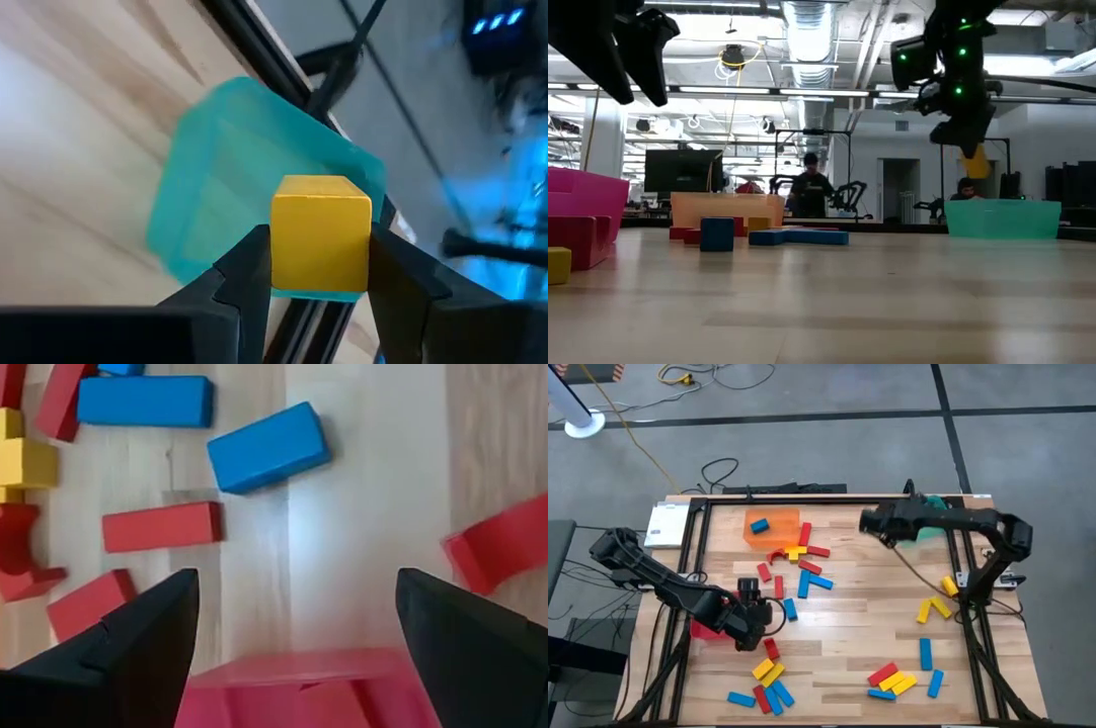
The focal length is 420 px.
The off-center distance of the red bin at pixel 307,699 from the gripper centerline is 17 mm right.
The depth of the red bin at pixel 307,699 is 225 mm.
